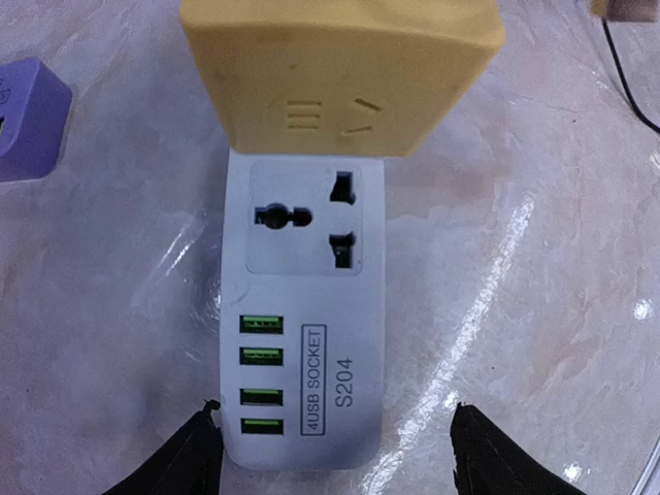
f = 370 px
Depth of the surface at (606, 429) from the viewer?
138mm

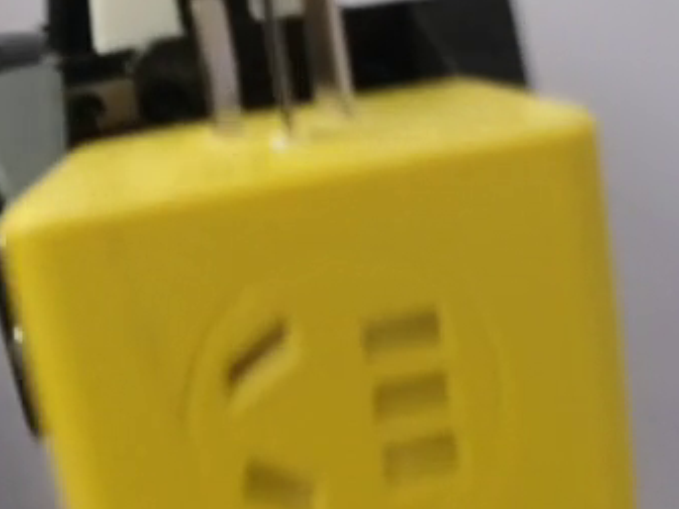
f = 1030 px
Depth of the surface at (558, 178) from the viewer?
94mm

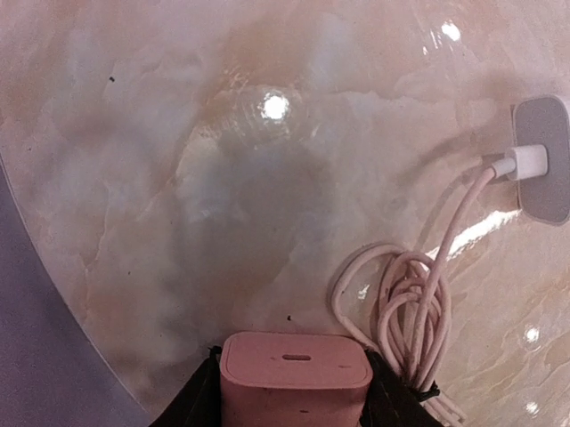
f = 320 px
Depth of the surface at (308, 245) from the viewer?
92mm

